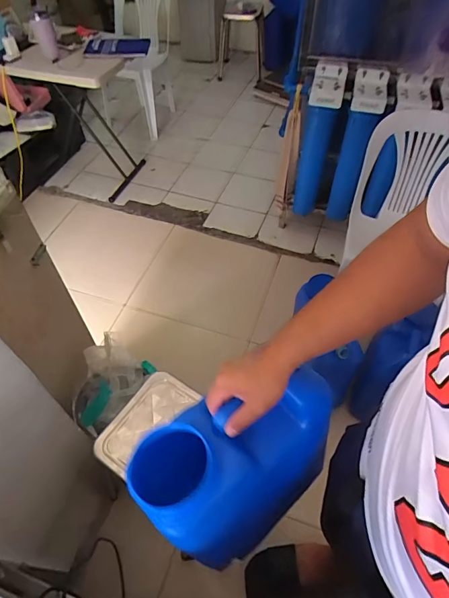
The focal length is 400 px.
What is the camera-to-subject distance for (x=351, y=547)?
23.79 inches

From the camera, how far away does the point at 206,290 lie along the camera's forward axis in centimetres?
215.0

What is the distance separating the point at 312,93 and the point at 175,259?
1046mm

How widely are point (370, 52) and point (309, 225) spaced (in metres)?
0.851

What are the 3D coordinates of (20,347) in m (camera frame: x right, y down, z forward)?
(-0.537, 0.128, 1.050)

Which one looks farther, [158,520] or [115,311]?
[115,311]

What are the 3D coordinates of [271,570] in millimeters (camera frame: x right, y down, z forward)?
(141, 817, 1202)

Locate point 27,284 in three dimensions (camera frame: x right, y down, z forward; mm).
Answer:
(-512, -38, 1038)

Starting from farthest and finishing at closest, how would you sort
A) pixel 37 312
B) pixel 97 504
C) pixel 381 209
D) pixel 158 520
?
1. pixel 381 209
2. pixel 97 504
3. pixel 37 312
4. pixel 158 520

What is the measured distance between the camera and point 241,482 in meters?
0.554

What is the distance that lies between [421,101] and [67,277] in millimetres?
1616

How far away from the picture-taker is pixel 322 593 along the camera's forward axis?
117.5cm

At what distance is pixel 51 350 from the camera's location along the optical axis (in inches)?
46.14

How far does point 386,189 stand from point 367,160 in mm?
148

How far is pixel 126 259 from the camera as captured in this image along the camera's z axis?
2.068 meters

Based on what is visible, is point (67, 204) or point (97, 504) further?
point (67, 204)

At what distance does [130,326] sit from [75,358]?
518 millimetres

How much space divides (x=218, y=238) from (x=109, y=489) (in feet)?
4.241

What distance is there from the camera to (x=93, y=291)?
192.0 cm

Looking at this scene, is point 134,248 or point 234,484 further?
point 134,248

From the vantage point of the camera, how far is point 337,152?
1.710 metres

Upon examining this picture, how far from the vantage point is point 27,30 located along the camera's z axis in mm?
1637

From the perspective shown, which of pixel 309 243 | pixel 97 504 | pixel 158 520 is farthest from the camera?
pixel 309 243
